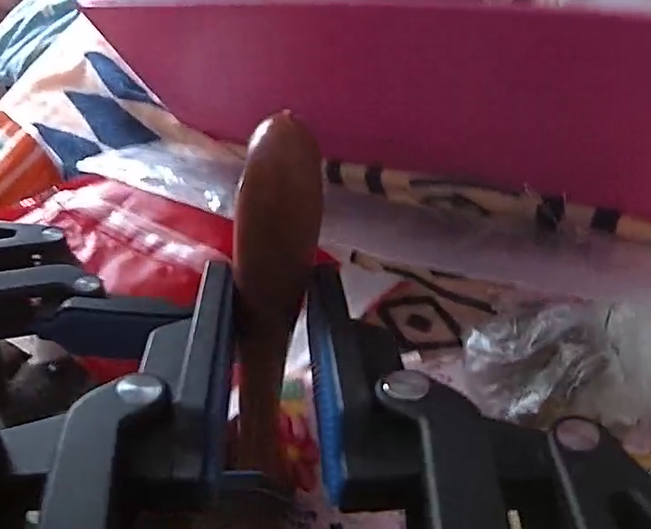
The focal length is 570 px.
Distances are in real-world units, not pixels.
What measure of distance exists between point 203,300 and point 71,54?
0.433 m

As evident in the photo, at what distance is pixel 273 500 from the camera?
0.371 ft

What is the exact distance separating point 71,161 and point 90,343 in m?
0.262

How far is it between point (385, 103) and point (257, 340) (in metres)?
0.113

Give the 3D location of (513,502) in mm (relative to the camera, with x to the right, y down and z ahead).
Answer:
(27, 35, 73)

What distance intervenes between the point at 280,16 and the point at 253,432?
13.1 centimetres

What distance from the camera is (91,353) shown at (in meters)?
0.143

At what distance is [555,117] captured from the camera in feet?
0.521

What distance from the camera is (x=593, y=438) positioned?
7.3 cm

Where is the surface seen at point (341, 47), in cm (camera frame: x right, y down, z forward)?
(0.6, -7.1, 17.7)

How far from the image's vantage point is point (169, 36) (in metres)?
0.225

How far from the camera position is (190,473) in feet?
0.235

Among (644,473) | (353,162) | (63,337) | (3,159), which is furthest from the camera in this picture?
(3,159)

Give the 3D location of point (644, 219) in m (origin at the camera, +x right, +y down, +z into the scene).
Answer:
(0.116, -0.010, 0.182)

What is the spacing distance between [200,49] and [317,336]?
167 mm

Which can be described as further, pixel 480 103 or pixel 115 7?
pixel 115 7

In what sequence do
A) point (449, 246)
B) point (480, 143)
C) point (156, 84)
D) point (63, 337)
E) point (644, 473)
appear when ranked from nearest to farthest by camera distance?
point (644, 473), point (63, 337), point (480, 143), point (449, 246), point (156, 84)

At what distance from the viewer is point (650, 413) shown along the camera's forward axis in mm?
136

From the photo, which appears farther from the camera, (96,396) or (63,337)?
(63,337)

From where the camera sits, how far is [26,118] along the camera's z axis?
1.384 ft

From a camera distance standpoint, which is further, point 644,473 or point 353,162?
point 353,162

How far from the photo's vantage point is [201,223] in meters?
0.228

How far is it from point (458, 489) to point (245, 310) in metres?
0.060
